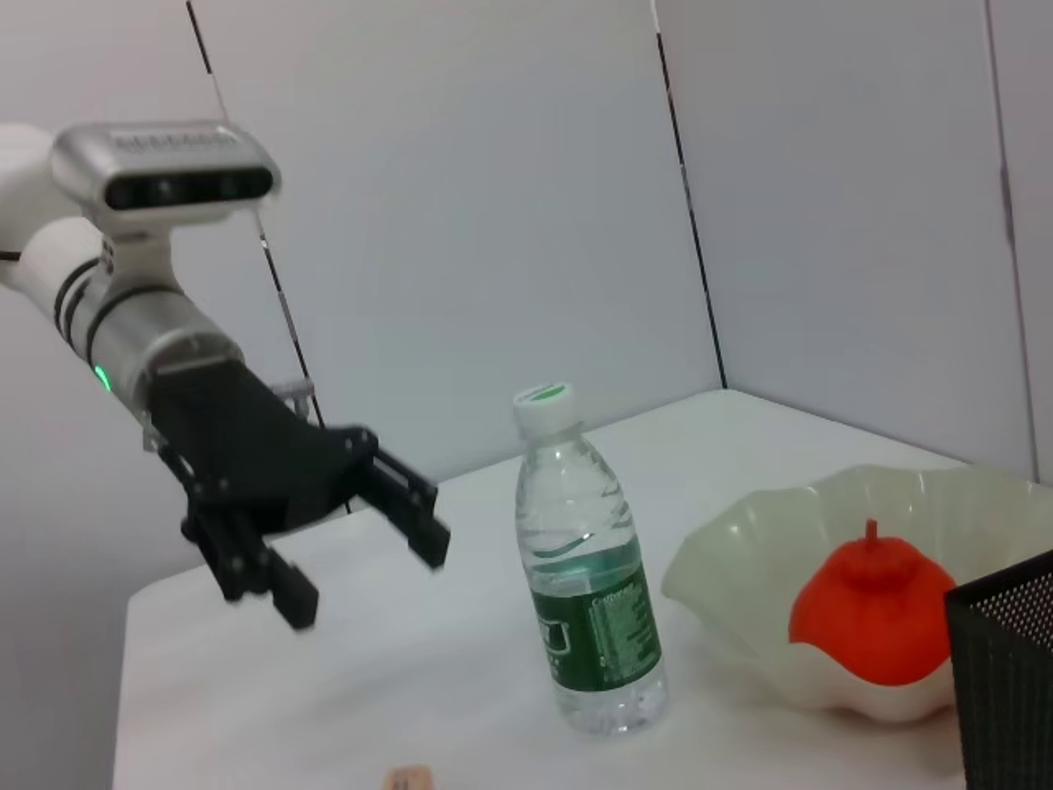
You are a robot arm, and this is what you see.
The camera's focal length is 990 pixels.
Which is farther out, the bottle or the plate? plate
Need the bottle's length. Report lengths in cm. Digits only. 18.1
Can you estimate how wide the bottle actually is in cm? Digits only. 5.9
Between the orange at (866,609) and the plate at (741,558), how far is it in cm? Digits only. 12.5
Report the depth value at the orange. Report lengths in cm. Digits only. 46.9
